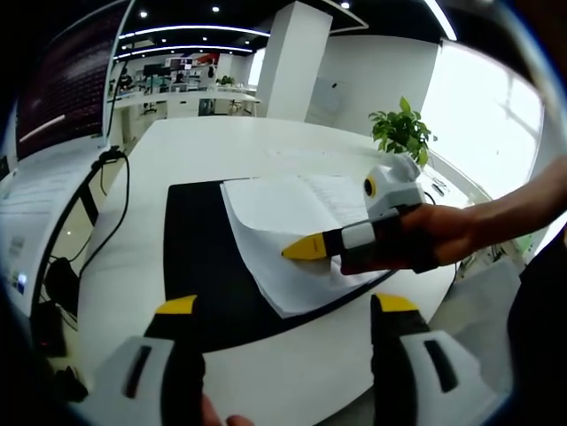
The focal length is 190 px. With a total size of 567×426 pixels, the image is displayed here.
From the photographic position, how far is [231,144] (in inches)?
22.56

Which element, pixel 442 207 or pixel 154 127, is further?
pixel 154 127

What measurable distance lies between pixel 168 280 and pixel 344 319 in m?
0.227

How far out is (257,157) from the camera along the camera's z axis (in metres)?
0.522

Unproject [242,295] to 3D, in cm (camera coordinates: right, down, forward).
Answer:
(-5.2, 9.9, 20.4)

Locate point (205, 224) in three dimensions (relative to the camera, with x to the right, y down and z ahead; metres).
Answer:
(-0.128, 0.017, 0.281)

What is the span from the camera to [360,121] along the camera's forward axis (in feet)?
8.383

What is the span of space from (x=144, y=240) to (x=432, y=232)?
15.03 inches

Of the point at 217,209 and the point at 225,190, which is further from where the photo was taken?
the point at 225,190

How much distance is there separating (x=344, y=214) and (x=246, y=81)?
24.044 ft

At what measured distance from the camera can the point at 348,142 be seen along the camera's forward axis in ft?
3.278

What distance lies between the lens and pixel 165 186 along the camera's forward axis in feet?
1.087

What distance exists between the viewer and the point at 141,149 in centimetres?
44.8

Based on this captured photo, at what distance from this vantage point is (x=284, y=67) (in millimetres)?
2141

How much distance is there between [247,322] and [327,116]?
3.558 metres

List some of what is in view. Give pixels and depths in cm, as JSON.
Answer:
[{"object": "black cover", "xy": [199, 267], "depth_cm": 21.8}, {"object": "page", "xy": [278, 209], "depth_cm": 34.6}]

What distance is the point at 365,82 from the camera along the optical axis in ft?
7.373

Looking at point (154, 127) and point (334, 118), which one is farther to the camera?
point (334, 118)
